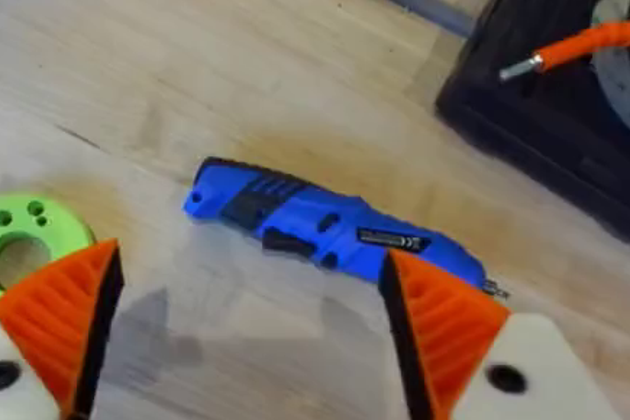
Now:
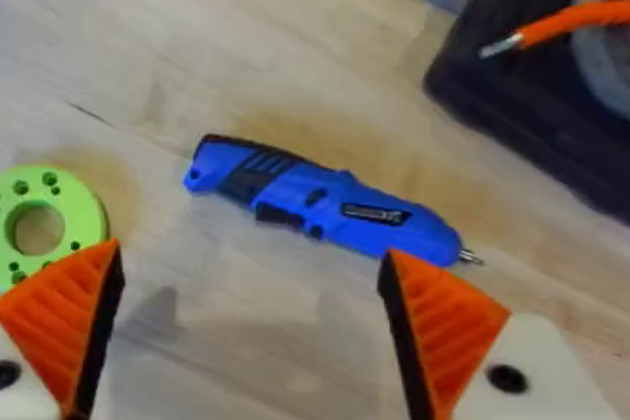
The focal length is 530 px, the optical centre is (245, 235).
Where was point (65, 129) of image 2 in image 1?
[54, 155]
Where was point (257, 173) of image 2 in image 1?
[264, 196]
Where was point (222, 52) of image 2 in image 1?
[223, 75]
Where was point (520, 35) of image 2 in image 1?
[539, 57]
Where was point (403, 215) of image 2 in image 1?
[423, 241]
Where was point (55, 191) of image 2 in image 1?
[41, 222]
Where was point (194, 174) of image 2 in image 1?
[196, 197]
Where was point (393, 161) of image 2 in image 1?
[405, 188]
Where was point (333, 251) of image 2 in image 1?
[348, 282]
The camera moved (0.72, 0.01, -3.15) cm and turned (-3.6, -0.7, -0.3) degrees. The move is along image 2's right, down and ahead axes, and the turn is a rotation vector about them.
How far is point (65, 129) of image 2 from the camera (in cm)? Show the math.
Same point in image 1: (54, 155)
Lens distortion: small
Corrected for the turn = (54, 155) rotated by (3.6, 0.7, 0.3) degrees = (60, 120)
Shift in y = 120 − 129 = -9 px, too small to triangulate
Depth by eye ≈ 38.5 cm
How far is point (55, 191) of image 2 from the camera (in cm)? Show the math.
Same point in image 1: (41, 222)
Lens distortion: small
Corrected for the turn = (41, 222) rotated by (3.6, 0.7, 0.3) degrees = (48, 188)
Shift in x = 48 − 55 = -7 px, too small to triangulate
Depth by eye ≈ 36.3 cm
